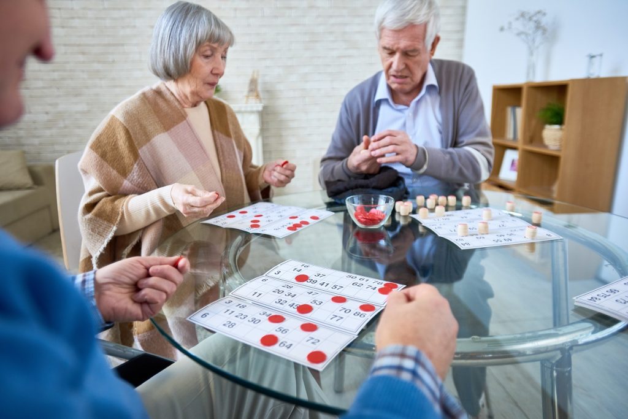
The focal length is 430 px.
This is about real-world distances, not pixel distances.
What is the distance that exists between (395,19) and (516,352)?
51.8 inches

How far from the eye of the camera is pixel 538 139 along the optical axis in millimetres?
3113

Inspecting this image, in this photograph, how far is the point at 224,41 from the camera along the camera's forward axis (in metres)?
1.49

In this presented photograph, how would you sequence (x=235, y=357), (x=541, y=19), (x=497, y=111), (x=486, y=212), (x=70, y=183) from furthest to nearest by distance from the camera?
(x=497, y=111) > (x=541, y=19) > (x=70, y=183) > (x=486, y=212) > (x=235, y=357)

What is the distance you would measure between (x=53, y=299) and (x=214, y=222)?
1.02 meters

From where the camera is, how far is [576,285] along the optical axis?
0.90 meters

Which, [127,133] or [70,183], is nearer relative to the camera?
[127,133]

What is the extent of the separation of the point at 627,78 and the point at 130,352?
2639mm

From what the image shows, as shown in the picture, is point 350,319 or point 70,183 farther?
point 70,183

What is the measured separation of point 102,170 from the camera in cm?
133

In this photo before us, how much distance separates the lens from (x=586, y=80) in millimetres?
2418

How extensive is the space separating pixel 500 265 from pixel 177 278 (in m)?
0.73

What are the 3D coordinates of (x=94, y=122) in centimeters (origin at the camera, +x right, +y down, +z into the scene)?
(-222, -88, 436)

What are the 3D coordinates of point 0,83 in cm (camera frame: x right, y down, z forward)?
(-24, -10, 33)

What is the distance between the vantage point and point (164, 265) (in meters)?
0.81

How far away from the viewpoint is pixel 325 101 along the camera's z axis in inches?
178

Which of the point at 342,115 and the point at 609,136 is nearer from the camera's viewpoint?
the point at 342,115

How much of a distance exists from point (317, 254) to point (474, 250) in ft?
1.29

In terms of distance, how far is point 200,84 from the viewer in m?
1.50

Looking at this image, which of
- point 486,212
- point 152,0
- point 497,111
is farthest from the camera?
point 152,0

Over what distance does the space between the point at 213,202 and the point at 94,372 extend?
0.86 metres

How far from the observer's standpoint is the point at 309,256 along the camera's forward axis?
106 centimetres

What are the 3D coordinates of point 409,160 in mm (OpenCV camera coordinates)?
(340, -175, 1535)
